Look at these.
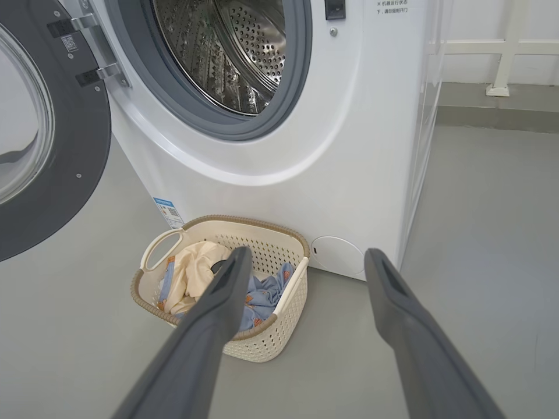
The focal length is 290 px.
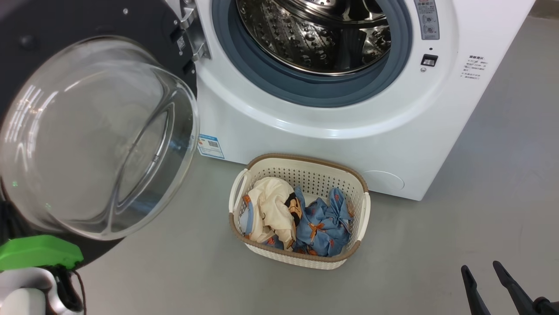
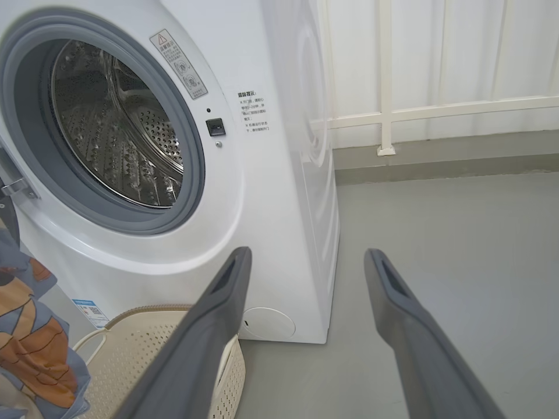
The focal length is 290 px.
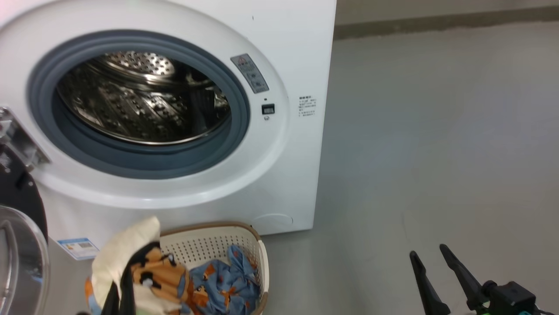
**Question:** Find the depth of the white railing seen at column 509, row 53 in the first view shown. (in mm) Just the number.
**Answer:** 817

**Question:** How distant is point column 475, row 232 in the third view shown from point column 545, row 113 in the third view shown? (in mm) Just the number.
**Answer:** 698

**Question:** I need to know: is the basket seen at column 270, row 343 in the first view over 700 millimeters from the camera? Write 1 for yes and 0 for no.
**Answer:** 0

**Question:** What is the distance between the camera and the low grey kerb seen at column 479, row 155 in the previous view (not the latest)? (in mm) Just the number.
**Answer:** 991

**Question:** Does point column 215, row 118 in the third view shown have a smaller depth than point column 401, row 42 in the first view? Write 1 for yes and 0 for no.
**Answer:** 0

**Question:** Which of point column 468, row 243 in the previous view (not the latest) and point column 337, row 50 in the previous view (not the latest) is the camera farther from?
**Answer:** point column 337, row 50 in the previous view (not the latest)

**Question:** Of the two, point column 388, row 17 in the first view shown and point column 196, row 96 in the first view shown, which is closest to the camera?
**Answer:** point column 388, row 17 in the first view shown

